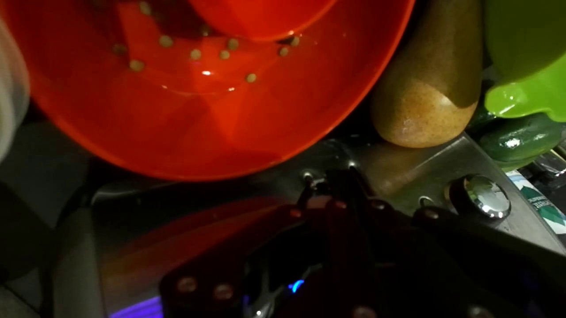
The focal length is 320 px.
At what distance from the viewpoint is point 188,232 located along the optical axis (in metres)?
0.15

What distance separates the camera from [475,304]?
0.233ft

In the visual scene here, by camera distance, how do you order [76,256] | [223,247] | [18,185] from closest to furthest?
[223,247] < [76,256] < [18,185]

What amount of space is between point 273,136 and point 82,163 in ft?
0.35

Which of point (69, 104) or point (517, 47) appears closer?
point (69, 104)

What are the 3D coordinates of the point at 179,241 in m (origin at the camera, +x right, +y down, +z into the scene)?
(-0.048, 0.038, 0.149)

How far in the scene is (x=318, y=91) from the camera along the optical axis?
161 mm

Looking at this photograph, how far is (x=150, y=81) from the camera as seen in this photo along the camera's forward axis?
145 millimetres

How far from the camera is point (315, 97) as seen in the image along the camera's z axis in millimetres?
162

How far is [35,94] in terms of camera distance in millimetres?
91

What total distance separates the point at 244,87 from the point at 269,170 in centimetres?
4.9

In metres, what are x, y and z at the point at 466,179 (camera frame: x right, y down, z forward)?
(0.114, 0.013, 0.201)

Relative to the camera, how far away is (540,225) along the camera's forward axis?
212 millimetres

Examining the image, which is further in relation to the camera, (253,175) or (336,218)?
(253,175)

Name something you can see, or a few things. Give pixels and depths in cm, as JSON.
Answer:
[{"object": "round knob", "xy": [483, 198], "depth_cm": 19.4}, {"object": "red bowl", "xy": [248, 133], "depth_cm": 16.1}]

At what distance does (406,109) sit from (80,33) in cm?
16.3

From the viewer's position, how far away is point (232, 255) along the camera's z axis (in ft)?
0.32

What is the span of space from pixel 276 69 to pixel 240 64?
0.061 feet
